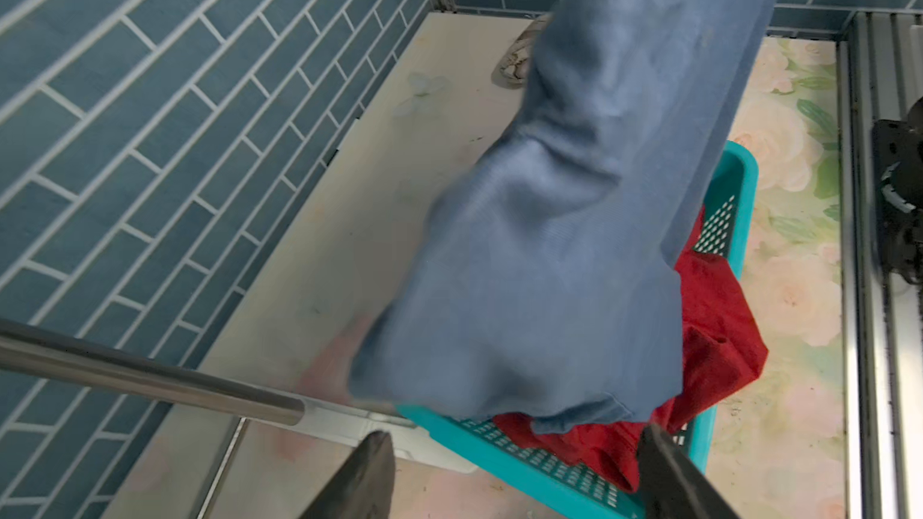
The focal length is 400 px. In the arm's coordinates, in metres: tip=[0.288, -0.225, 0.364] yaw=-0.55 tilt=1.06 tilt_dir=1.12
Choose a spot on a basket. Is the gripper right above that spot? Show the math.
Basket: pixel (572, 490)
Spot straight below the gripper: (573, 472)
Gap right in the image ≈ 0.000 m
Gap up in the image ≈ -0.011 m
Image right, in the arm's axes = (cos(yaw), sin(yaw)) = (cos(-0.55), sin(-0.55)) = (0.853, -0.523)
Image up, in the arm's axes = (-sin(yaw), cos(yaw)) = (0.523, 0.853)
Move = gap right × image right + gap up × image up = 0.000 × (0.853, -0.523) + (-0.011) × (0.523, 0.853) = (-0.006, -0.009) m
New position = tip + move = (0.288, -0.225) + (-0.006, -0.009) = (0.282, -0.234) m
Distance to move = √((-0.006)² + (-0.009)²) = 0.011 m
Lined up (within 0.02 m)? 0.011 < 0.02, so yes
